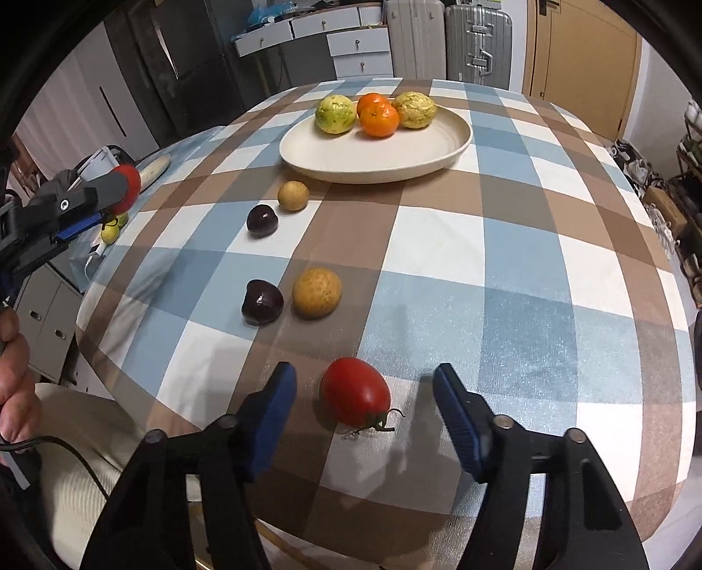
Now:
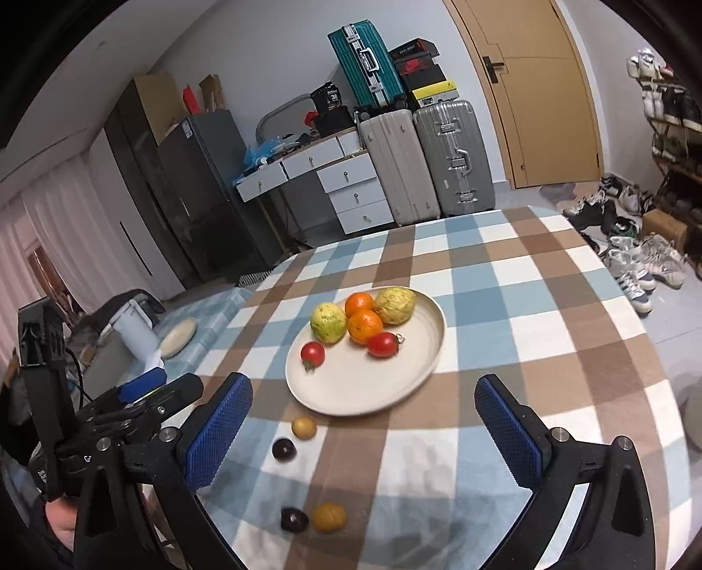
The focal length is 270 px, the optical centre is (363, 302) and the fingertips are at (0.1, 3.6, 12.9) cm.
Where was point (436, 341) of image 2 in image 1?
[457, 143]
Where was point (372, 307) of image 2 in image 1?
[391, 104]
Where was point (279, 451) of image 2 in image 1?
[256, 221]
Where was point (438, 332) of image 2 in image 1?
[458, 138]
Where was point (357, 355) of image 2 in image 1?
[366, 143]
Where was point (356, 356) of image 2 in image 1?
[365, 144]
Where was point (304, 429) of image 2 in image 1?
[295, 192]
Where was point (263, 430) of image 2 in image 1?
[238, 210]
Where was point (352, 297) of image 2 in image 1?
[367, 96]
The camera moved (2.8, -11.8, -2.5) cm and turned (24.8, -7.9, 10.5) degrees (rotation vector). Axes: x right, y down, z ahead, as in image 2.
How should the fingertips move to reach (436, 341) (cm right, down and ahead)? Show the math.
In image 1: (457, 143)
Lens distortion: too large to triangulate
Depth by eye ≈ 30.0 cm
Right of the camera ≈ 8.4 cm
Down from the camera ≈ 4.5 cm
Offset = (right, down, depth) - fingertips = (8.4, 4.5, 30.0) - (0.1, 3.6, 12.9) = (8.3, 0.9, 17.1) cm
Would closing now pinch that exact spot? no
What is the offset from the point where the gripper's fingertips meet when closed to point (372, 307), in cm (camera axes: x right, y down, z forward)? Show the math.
In image 1: (391, 104)
Lens distortion: too large to triangulate
Depth by eye ≈ 35.4 cm
Right of the camera = (x - centre x) × depth / focal length = (372 - 363) × 35.4 / 270 = 1.2 cm
Down from the camera = (y - centre y) × depth / focal length = (307 - 302) × 35.4 / 270 = 0.7 cm
Offset = (right, down, depth) - fingertips = (1.2, 0.7, 35.4) - (0.1, 3.6, 12.9) = (1.1, -2.9, 22.5) cm
Would closing now pinch that exact spot? no
